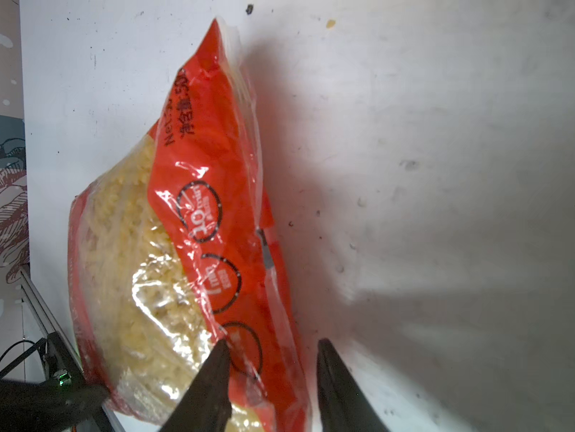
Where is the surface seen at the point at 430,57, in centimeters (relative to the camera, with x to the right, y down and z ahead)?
(4.8, -5.0, 8.4)

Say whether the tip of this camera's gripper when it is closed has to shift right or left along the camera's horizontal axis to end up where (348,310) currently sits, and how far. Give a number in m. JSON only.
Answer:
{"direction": "right", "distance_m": 0.033}

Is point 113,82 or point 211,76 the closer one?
point 211,76

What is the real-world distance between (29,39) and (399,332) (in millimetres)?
548

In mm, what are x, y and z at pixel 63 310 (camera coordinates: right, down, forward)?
(-323, 127, 332)

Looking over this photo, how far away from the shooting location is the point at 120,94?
196 millimetres

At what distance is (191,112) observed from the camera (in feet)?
0.298

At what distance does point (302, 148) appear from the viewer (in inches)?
4.39

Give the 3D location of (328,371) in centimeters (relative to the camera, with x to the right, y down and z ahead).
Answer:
(1.3, 4.6, 7.8)

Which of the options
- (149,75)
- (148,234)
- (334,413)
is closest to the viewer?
(334,413)

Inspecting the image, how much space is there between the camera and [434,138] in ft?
0.282

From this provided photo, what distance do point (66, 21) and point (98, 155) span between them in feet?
0.507

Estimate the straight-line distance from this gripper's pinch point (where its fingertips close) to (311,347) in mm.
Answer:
33

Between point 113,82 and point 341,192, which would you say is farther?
point 113,82

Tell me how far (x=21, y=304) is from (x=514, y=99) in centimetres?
77.5

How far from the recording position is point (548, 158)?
73mm

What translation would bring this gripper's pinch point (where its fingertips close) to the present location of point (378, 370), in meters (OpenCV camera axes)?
(0.044, 0.011, 0.010)

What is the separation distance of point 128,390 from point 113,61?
9.23 inches

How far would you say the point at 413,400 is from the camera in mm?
98

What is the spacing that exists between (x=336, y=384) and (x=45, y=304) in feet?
1.747

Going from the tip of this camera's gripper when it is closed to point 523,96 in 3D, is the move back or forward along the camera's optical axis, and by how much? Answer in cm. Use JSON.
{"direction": "back", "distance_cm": 2.0}

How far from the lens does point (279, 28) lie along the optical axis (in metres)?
0.112

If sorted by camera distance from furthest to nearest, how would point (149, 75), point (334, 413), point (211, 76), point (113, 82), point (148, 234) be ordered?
point (113, 82)
point (149, 75)
point (148, 234)
point (211, 76)
point (334, 413)

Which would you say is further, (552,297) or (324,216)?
(324,216)

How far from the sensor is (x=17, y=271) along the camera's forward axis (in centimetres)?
46.2

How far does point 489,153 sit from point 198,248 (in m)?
0.102

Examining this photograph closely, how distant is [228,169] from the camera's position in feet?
0.289
